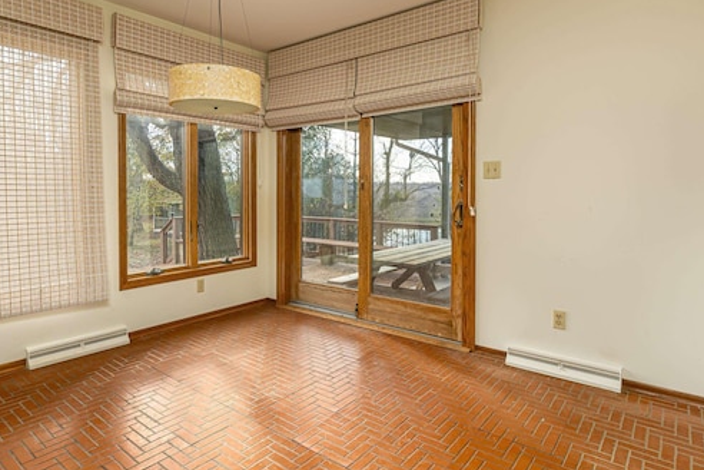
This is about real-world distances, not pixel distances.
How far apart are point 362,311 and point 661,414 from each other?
2.36m

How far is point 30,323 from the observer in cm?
303

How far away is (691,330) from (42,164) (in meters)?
4.46

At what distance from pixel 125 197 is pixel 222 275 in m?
1.30

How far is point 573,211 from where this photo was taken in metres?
3.03

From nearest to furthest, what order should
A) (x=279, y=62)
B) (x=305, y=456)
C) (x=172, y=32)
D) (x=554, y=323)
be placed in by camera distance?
1. (x=305, y=456)
2. (x=554, y=323)
3. (x=172, y=32)
4. (x=279, y=62)

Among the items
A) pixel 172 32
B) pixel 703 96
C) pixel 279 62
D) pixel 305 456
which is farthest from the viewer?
pixel 279 62

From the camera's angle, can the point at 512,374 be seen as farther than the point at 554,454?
Yes

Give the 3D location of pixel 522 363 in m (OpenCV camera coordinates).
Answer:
(1.23, 0.93, 3.17)

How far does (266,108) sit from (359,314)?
2.45 m

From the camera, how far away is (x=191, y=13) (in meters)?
3.60

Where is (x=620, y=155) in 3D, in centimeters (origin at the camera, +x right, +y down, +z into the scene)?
(173, -52, 284)

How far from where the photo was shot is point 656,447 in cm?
221

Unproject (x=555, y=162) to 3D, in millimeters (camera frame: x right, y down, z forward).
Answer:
(1433, -512, 3074)

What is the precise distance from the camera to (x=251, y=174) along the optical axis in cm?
468

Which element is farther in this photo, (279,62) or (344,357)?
(279,62)

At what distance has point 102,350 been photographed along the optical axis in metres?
3.36

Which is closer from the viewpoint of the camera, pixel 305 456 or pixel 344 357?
pixel 305 456

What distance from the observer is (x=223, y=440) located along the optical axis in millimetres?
2163

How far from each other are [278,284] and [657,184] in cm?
353

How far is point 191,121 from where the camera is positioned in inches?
156

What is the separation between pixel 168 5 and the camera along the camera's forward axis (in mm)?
3413

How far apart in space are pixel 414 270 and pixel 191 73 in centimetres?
251
